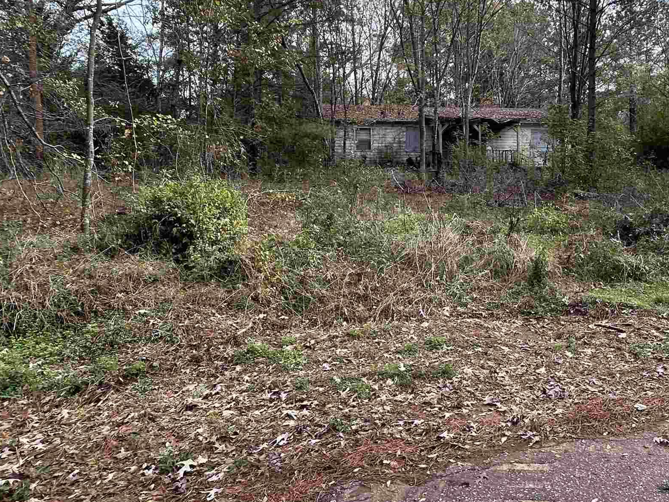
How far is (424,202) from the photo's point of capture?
11711mm

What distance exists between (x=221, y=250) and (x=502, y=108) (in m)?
24.3

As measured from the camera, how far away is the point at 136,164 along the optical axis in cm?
886

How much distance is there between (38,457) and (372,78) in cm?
3065

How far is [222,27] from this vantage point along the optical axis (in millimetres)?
11865

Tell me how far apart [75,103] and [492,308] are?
6.69m

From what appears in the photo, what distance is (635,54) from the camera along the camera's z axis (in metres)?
25.2

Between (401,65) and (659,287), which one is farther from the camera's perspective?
(401,65)

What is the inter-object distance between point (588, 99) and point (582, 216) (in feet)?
28.9

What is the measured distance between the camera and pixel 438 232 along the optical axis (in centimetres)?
672

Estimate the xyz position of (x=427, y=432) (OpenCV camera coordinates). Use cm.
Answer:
(59, 107, 295)

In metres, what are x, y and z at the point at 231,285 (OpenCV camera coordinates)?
(-0.99, 0.33, 5.67)

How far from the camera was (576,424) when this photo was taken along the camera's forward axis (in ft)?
9.09

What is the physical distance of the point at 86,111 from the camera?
25.8 feet

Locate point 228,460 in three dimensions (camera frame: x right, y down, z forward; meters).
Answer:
(-0.50, 1.11, 2.96)

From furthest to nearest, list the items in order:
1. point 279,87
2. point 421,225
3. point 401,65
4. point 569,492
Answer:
point 401,65, point 279,87, point 421,225, point 569,492

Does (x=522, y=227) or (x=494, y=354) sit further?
(x=522, y=227)

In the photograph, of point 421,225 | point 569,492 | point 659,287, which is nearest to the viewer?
point 569,492

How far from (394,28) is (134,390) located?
80.8 ft

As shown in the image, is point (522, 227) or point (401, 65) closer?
point (522, 227)

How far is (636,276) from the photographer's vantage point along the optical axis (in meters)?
5.48

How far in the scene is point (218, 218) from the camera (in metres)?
6.49

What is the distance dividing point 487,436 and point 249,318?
2.79 m
